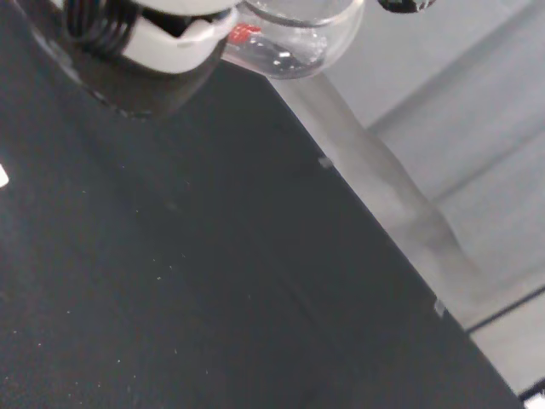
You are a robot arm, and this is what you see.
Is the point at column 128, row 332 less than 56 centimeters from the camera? Yes
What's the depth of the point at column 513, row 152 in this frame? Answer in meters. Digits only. 0.958
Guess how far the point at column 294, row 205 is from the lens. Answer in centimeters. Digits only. 67.8
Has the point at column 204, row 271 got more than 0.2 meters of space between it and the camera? Yes
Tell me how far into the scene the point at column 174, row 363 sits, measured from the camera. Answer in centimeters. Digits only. 40.5
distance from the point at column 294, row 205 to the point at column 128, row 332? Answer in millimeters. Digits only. 330
